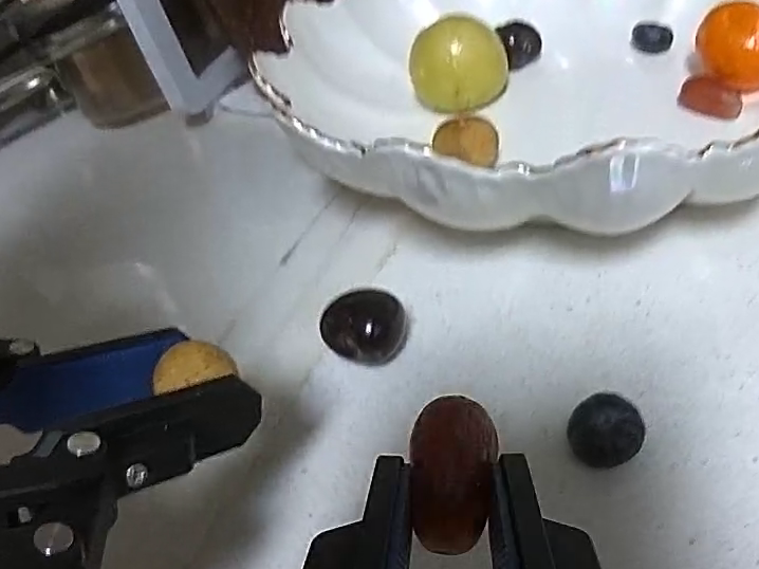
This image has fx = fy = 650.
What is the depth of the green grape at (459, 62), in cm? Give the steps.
Actual size ≈ 4.6 cm
Endpoints: (410, 72), (506, 53)
Apparent size = sqrt((506 - 410)^2 + (72 - 53)^2) = 98 px
Depth = focal length * actual size / apparent size = 650 * 4.6 / 98 = 30.5 cm
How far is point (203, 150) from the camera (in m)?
0.375
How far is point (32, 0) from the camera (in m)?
0.346
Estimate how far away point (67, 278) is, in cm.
31.8
